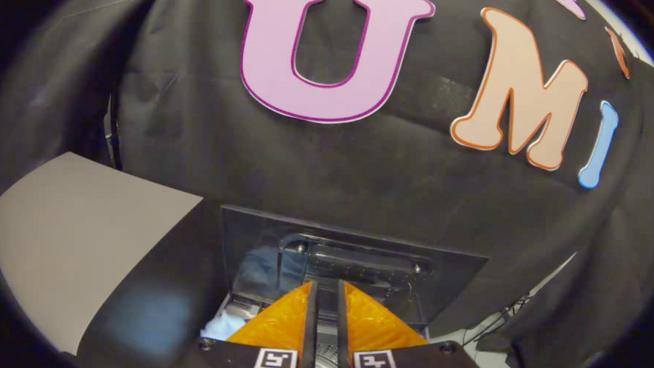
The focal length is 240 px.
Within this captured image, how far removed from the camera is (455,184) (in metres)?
0.406

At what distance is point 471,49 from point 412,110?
0.160 meters

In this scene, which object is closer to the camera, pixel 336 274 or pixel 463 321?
pixel 336 274

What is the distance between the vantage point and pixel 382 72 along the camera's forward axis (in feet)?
1.054

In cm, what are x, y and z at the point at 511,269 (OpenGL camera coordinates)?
(52.8, -27.9, -50.2)

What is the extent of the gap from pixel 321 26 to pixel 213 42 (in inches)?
8.50

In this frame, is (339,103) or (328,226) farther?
(339,103)

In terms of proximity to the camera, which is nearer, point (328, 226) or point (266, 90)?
point (328, 226)

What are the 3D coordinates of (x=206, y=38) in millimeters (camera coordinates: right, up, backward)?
(-239, 325, -342)

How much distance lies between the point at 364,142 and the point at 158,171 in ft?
1.677

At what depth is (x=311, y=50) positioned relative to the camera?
33.0cm

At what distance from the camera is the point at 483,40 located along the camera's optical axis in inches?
9.78

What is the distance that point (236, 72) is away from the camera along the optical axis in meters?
0.381

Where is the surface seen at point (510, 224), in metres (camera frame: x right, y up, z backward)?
(0.419, -0.103, -0.431)

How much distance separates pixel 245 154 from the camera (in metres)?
0.467

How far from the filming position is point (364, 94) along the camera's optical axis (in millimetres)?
349

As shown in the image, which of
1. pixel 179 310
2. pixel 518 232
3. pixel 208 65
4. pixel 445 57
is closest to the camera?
pixel 179 310

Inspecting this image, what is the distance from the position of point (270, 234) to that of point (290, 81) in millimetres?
279

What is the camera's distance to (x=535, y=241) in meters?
0.447

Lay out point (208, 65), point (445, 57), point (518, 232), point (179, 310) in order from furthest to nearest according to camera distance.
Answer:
point (518, 232) > point (208, 65) > point (445, 57) > point (179, 310)

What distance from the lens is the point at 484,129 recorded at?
317 mm

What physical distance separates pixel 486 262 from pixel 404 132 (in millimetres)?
268

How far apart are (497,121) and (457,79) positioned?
100 mm
